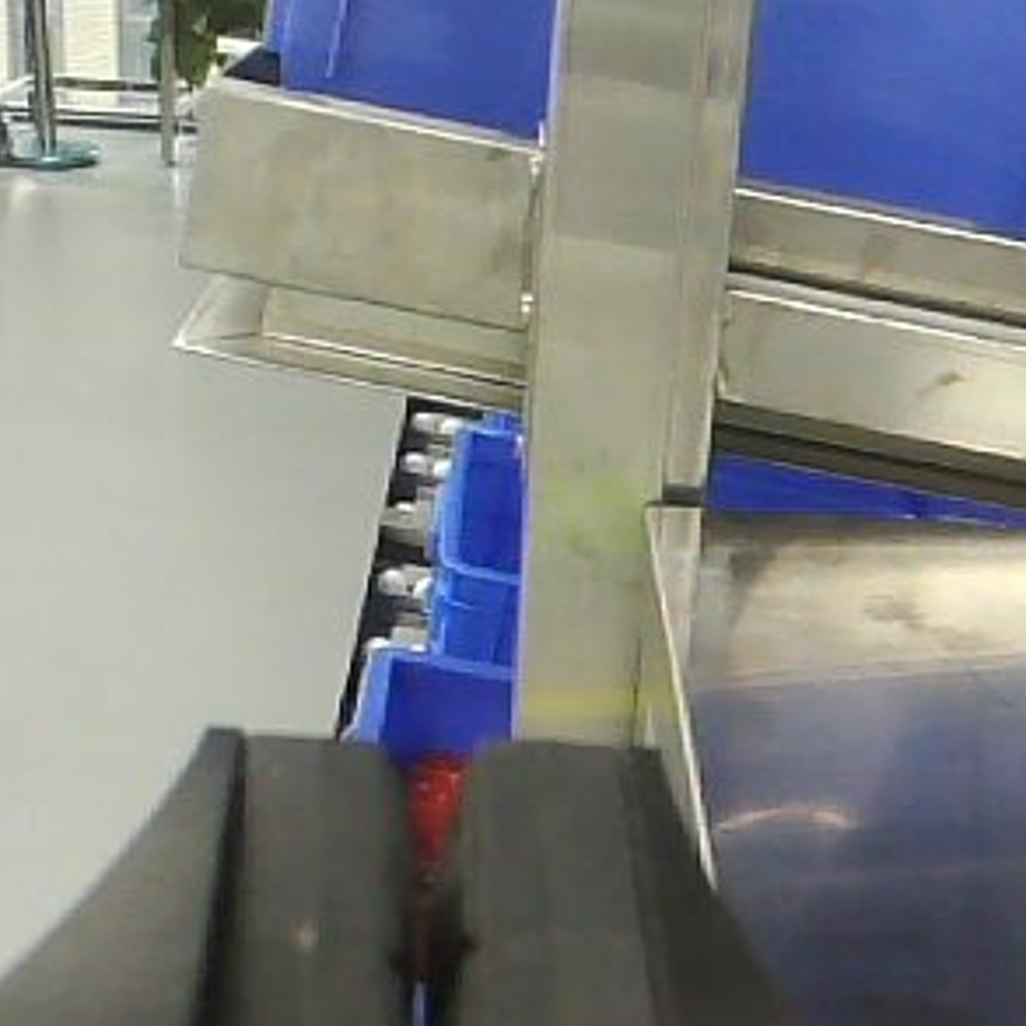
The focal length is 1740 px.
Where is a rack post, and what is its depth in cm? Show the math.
Pixel: (646, 243)
Edges: (536, 218), (728, 231)
Size in the image = √((728 − 536)² + (231 − 218)²) = 192 px
Actual size ≈ 6.3 cm
Depth = focal length × actual size ÷ size in the image = 1740 × 6.3 ÷ 192 = 57.1 cm
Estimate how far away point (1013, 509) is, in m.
0.61
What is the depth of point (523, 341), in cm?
62.4
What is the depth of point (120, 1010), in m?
0.08
